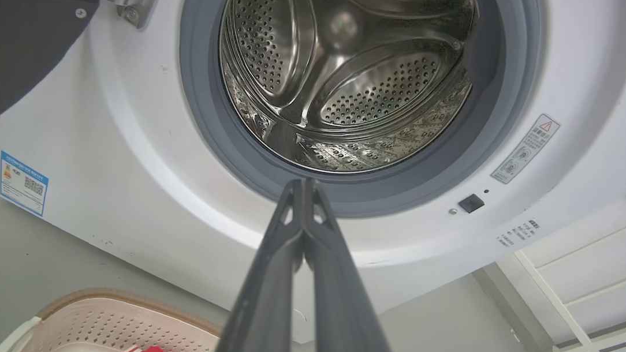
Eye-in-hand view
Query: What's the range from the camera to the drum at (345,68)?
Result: Somewhere near 63.2cm.
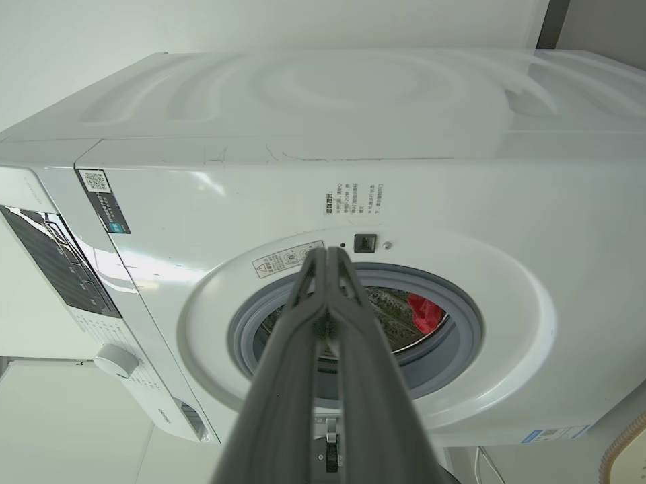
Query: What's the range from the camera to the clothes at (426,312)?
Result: Somewhere near 55.0cm.
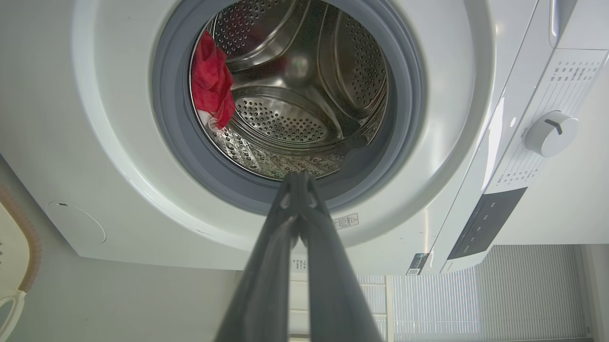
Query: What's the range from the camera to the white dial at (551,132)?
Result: Somewhere near 27.1cm.
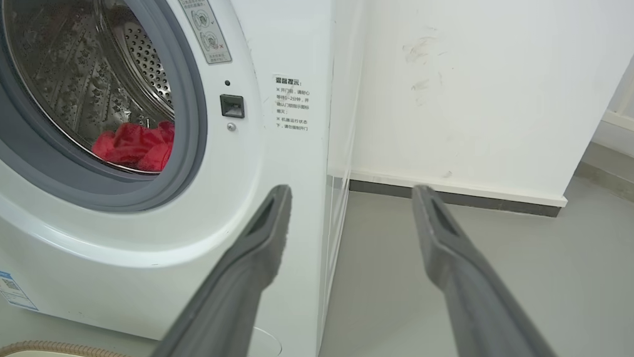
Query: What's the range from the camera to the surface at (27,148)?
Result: Somewhere near 43.5cm.
